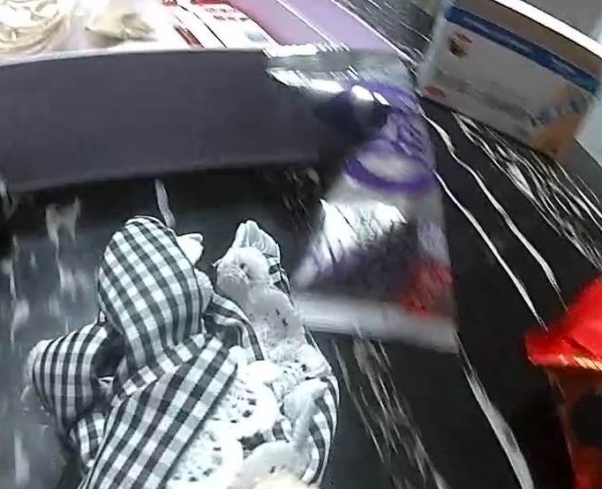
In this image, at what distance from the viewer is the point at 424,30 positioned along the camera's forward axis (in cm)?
50.7

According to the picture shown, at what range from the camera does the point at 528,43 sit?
0.32m

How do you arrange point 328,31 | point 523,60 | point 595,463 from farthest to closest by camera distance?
point 523,60 → point 328,31 → point 595,463

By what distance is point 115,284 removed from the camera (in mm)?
105

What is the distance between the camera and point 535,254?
26.4 cm

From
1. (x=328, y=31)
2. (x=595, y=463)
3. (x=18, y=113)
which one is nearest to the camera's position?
(x=595, y=463)

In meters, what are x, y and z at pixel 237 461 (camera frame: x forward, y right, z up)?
(0.076, -0.009, -0.032)

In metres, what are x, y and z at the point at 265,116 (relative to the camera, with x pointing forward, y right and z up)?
(0.233, -0.014, 0.056)

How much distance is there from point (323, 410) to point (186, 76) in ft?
0.49

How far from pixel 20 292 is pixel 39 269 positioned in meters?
0.01

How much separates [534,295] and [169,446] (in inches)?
8.17

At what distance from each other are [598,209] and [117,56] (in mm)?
311

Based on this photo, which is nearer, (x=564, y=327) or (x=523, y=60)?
(x=564, y=327)

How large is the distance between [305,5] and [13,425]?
283mm

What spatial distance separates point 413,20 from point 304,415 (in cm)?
51.8

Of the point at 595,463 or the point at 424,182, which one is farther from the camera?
the point at 424,182

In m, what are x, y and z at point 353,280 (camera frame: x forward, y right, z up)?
(0.190, 0.019, -0.012)

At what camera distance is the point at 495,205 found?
287 millimetres

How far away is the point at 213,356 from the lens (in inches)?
3.63

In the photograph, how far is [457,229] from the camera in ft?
0.84

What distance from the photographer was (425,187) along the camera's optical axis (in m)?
0.19

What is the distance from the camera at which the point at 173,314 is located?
3.90 inches

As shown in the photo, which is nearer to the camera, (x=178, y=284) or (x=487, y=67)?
(x=178, y=284)
